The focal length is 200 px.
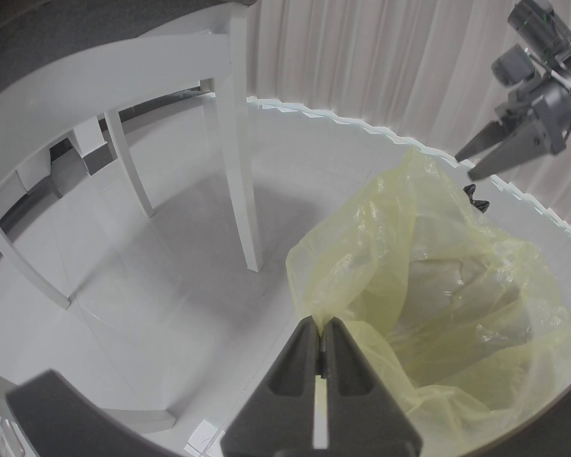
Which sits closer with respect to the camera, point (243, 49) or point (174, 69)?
point (174, 69)

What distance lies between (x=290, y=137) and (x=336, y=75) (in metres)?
0.606

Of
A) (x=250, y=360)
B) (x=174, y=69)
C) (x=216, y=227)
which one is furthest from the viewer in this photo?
(x=216, y=227)

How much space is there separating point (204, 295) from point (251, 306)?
99 millimetres

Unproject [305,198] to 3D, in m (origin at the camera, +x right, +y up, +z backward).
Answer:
(0.060, 0.089, -0.588)

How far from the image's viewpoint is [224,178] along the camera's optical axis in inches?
25.86

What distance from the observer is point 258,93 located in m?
1.347

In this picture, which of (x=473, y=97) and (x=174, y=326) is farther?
(x=473, y=97)

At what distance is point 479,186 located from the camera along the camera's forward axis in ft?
2.402

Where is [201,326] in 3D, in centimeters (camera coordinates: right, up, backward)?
(-15.8, -18.0, -33.6)

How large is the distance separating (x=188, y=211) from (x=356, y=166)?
641 millimetres

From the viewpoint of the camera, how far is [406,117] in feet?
3.016

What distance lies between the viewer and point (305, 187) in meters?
0.630

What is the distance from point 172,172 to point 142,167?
184 mm

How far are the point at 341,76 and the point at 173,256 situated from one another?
1.299 m

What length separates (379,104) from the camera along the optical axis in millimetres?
971

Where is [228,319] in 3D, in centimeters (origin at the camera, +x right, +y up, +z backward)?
(-10.9, -16.8, -34.8)

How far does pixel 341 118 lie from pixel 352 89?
0.208 metres

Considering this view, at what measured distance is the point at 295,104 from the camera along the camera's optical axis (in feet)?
4.272

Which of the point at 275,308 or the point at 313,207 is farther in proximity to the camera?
the point at 313,207

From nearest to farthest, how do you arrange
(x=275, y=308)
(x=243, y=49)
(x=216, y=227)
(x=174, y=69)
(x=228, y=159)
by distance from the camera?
1. (x=174, y=69)
2. (x=243, y=49)
3. (x=228, y=159)
4. (x=275, y=308)
5. (x=216, y=227)

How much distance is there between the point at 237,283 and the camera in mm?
400

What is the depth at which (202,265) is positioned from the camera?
0.425 meters
